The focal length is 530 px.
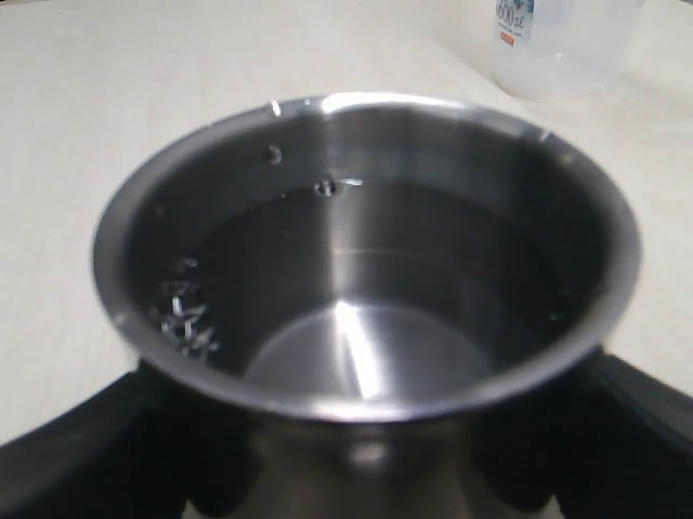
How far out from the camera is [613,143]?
262mm

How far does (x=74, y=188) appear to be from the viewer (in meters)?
0.244

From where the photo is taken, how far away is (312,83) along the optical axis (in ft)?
1.080

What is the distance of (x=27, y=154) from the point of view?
270 mm

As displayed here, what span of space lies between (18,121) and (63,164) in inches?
2.58

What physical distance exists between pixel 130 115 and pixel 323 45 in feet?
0.487

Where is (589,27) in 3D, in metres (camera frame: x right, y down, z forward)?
(0.125, -0.108, 0.275)

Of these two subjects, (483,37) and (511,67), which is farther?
(483,37)

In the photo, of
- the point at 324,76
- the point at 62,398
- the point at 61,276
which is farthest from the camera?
the point at 324,76

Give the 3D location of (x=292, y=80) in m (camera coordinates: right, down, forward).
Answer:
(-0.033, -0.099, 0.334)

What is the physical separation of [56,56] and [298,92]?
0.186m

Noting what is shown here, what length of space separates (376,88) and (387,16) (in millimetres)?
139

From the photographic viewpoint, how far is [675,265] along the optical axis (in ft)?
0.635

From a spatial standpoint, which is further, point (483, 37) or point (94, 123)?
point (483, 37)

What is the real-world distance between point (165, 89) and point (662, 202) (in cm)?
27.3

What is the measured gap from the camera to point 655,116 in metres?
0.283

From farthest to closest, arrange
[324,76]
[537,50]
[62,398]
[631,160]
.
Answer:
[324,76] > [537,50] > [631,160] > [62,398]

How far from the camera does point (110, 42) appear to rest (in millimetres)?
398

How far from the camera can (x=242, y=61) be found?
1.185 feet

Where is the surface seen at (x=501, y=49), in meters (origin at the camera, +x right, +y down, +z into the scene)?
(0.089, -0.107, 0.305)

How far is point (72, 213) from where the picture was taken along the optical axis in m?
0.229

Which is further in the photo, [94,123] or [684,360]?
[94,123]

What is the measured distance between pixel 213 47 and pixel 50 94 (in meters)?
0.115
